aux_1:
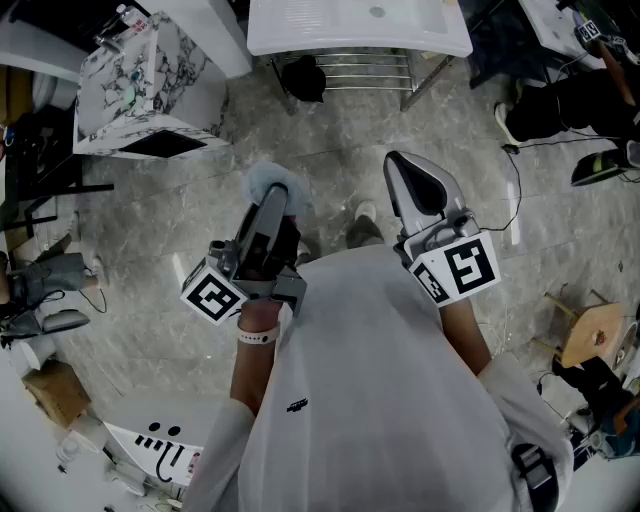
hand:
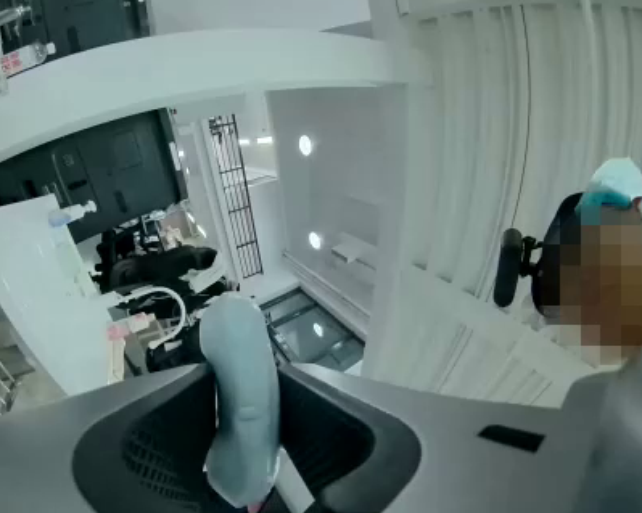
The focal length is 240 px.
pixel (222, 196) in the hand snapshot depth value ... 5.93 m
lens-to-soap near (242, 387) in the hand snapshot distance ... 0.10 m
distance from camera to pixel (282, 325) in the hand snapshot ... 6.75 m
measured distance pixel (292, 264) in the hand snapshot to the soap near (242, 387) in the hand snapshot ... 7.74 m
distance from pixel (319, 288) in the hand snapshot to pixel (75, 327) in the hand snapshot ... 6.83 m
